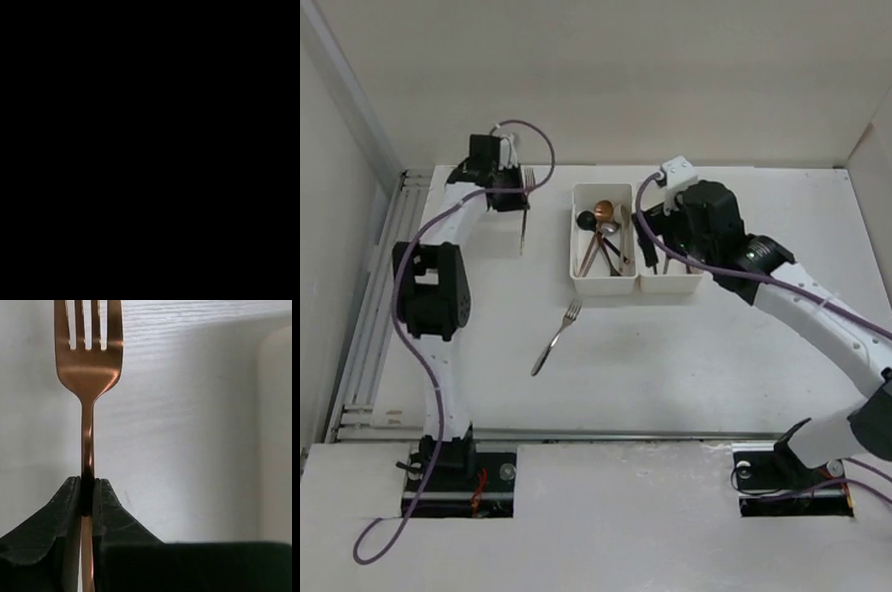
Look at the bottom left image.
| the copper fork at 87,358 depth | 0.13 metres |
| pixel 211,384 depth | 0.19 metres |
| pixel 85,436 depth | 0.14 metres |
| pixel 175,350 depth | 0.18 metres |
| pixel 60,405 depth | 0.17 metres |
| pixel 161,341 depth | 0.18 metres |
